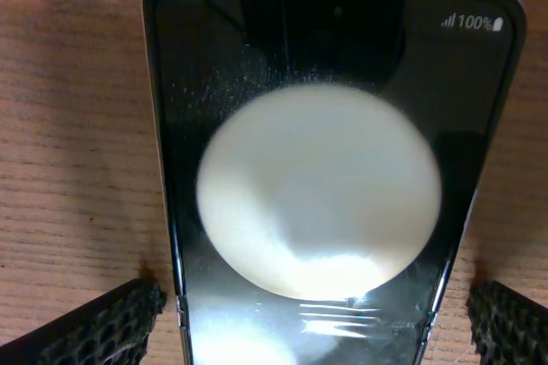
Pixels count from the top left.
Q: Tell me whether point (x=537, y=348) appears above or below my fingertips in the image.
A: below
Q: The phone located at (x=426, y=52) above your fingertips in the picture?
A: yes
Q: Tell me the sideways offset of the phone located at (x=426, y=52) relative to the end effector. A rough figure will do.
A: 2 centimeters right
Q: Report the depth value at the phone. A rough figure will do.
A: 6 centimeters
